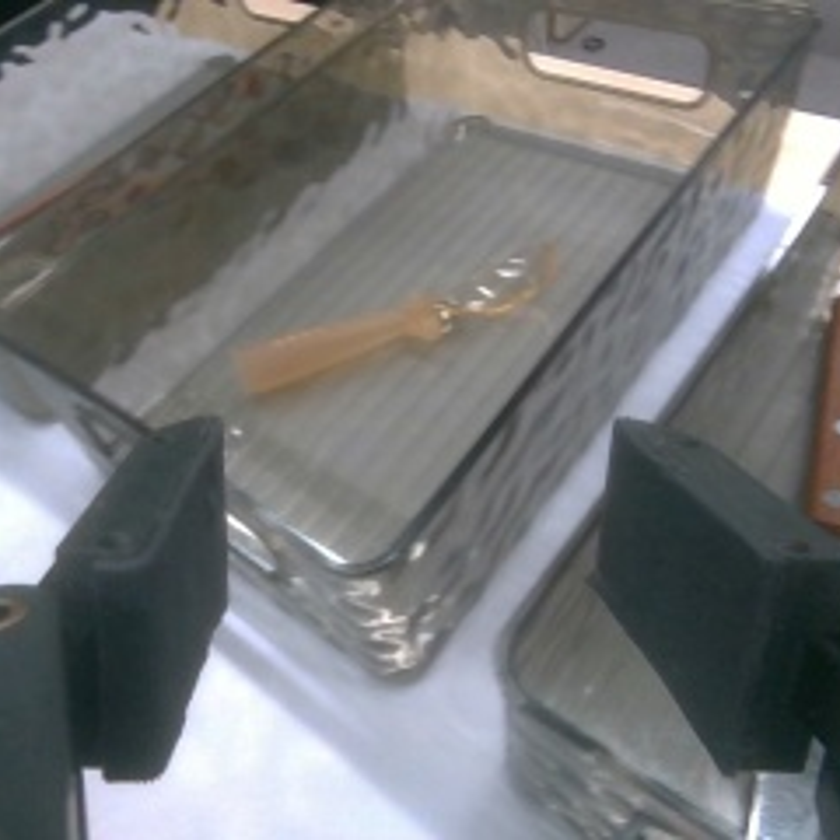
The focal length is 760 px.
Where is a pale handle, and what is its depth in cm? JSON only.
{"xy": [288, 358], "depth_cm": 28.6}
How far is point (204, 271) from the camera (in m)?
0.30
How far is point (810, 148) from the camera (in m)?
0.33
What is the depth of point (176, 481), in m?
0.08
